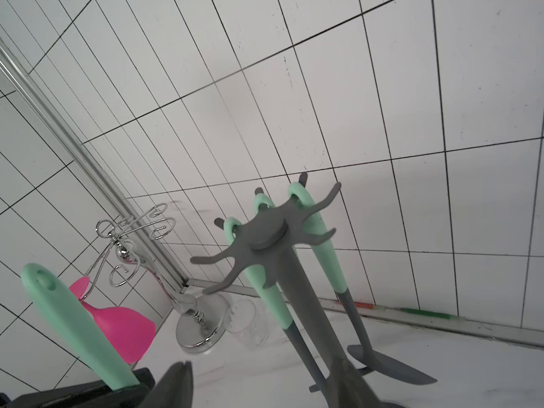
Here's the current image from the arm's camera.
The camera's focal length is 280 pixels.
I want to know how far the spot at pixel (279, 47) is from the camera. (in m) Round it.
0.34 m.
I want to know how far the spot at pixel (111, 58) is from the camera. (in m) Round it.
0.46 m.
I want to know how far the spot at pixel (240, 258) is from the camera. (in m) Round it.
0.18 m.
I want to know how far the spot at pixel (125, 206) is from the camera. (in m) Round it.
0.76 m.
